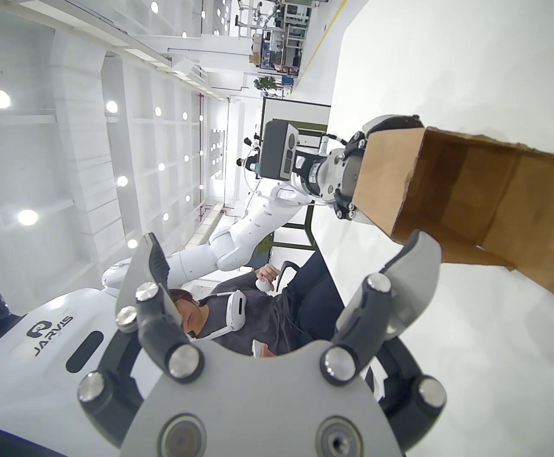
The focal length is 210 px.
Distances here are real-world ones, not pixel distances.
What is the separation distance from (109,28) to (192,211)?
447.5cm

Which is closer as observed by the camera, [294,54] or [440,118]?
[440,118]

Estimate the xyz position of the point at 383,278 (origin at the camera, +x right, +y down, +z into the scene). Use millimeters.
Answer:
(43, 25, 78)

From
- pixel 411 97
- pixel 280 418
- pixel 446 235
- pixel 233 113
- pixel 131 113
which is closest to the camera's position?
pixel 280 418

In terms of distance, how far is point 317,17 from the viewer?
2827mm

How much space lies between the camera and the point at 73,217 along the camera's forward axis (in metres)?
3.551

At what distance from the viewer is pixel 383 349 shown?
77 millimetres

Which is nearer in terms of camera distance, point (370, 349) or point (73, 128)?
point (370, 349)

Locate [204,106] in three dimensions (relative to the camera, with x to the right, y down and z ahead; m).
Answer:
(-1.987, -3.117, 5.830)

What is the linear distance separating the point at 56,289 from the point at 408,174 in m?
4.997

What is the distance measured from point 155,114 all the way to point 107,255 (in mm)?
3213

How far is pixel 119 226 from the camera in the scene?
4207 mm

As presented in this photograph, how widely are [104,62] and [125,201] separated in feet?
8.792

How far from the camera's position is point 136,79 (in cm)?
399.5

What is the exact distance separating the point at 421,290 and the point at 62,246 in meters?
5.098

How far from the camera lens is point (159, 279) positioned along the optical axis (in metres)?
0.091

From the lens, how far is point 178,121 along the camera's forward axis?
5.189 meters

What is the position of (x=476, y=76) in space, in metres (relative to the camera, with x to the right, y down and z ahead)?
(0.180, -0.122, 0.163)

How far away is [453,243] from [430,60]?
211 mm

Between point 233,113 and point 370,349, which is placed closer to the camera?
point 370,349

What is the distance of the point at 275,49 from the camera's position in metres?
3.754

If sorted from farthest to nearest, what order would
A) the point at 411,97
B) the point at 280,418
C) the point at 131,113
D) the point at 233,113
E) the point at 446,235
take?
the point at 233,113, the point at 131,113, the point at 411,97, the point at 446,235, the point at 280,418

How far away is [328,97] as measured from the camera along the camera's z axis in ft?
7.476
